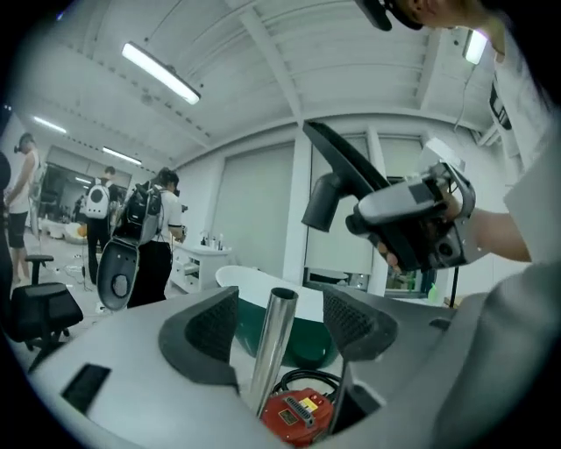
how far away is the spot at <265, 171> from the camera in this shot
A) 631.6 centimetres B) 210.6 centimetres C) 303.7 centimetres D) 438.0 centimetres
B) 210.6 centimetres
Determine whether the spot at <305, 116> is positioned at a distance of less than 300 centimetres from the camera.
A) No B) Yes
B) Yes
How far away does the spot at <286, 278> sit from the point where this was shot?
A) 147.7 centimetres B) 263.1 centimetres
A) 147.7 centimetres
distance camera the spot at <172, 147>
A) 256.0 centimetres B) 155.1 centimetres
A) 256.0 centimetres
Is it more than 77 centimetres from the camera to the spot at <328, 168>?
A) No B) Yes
B) Yes
